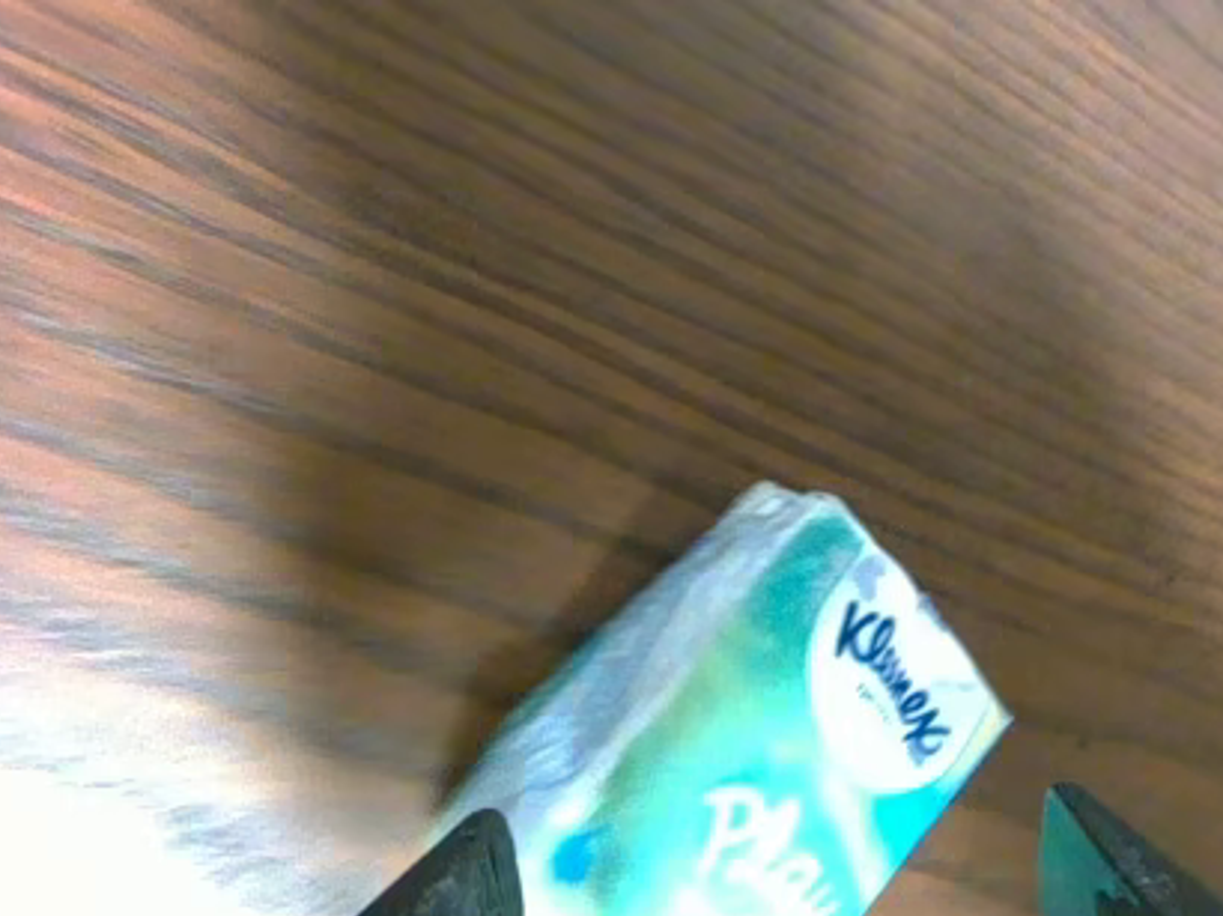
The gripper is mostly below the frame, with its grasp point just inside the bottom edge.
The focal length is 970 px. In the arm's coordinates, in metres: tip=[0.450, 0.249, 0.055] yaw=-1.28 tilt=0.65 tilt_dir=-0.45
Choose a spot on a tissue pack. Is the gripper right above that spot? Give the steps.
Tissue pack: at (717, 807)
Going straight down, the gripper lands at: (646, 818)
Gap right in the image ≈ 0.009 m
Gap up in the image ≈ 0.001 m
Image right, in the arm's axes = (cos(yaw), sin(yaw)) = (cos(-1.28), sin(-1.28)) = (0.287, -0.958)
Image up, in the arm's axes = (-sin(yaw), cos(yaw)) = (0.958, 0.287)
Move = gap right · image right + gap up · image up = 0.009 · (0.287, -0.958) + 0.001 · (0.958, 0.287) = (0.004, -0.008) m
Goal = tip + move = (0.450, 0.249) + (0.004, -0.008) = (0.454, 0.241) m
Length of the move = √(0.004² + (-0.008)²) = 0.009 m
Lined up (within 0.02 m)? 0.009 < 0.02, so yes
